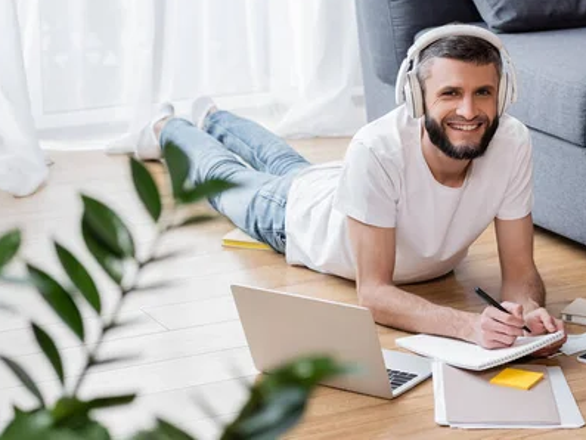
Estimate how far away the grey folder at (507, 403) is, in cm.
242.2
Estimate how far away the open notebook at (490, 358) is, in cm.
254.7
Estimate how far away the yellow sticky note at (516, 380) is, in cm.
250.8
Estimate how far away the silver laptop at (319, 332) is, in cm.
246.1
